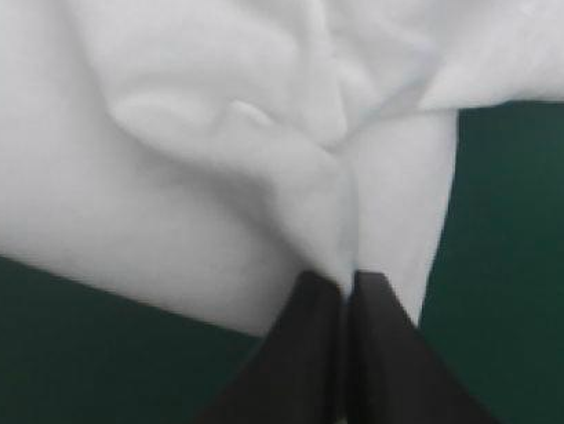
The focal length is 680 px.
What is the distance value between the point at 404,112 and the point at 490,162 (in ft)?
0.097

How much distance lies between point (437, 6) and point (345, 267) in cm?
5.1

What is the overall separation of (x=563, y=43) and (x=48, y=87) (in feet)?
0.325

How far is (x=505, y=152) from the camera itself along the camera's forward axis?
145 mm

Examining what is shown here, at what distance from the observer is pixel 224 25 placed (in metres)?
0.124

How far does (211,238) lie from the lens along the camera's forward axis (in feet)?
0.463

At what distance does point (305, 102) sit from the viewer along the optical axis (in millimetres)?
125

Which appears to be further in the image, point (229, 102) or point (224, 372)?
point (224, 372)

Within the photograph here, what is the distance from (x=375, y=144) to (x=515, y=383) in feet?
0.266

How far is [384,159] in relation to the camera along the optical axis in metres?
0.132

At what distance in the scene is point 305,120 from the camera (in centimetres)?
12.6

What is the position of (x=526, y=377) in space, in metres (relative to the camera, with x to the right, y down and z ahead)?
(0.061, 0.041, 0.172)

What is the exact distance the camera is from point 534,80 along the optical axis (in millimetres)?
125

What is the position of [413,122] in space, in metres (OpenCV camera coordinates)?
(0.026, -0.017, 0.131)

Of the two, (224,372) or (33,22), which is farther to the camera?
(224,372)

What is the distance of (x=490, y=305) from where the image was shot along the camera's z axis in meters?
0.164

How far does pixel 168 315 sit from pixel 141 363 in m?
0.018

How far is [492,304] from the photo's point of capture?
163 mm

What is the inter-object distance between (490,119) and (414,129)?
22 mm

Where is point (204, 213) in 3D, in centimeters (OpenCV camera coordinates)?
(-1.5, 0.0, 13.9)
